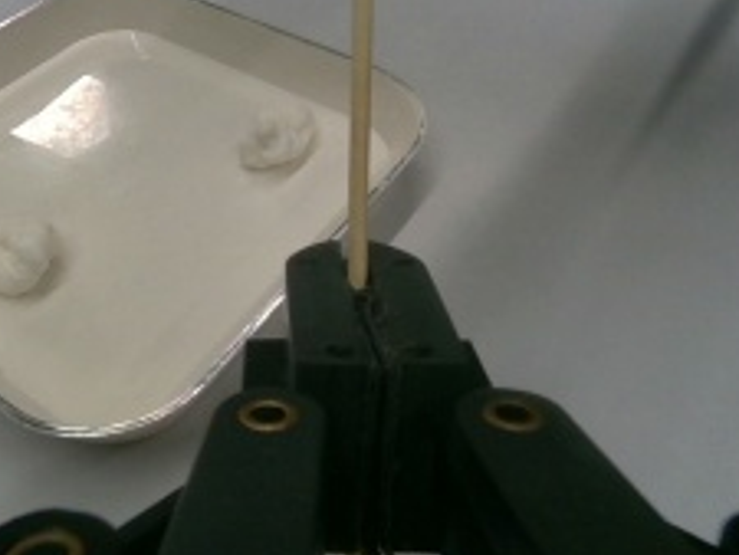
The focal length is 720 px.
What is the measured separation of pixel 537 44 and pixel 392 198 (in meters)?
0.103

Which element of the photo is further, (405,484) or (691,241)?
(691,241)

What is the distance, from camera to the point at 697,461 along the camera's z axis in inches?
6.82

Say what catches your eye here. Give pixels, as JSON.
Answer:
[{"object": "thin wooden skewer", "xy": [362, 64]}]

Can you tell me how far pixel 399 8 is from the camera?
28.9 centimetres

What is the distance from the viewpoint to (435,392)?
0.262ft

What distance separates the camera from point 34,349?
172 mm

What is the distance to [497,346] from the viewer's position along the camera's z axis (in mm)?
189

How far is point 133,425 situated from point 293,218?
83 mm

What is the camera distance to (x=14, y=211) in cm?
20.1

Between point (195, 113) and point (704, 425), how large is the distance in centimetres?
17.3

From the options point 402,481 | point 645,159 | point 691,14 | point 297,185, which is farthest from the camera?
point 691,14

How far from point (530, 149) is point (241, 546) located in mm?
203

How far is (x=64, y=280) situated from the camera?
186 millimetres

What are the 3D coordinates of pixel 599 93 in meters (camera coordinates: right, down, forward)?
(0.079, -0.065, 0.260)

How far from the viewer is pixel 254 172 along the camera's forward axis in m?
0.219

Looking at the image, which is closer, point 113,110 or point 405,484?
point 405,484

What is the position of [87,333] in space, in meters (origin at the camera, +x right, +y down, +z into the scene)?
(-0.073, 0.014, 0.177)
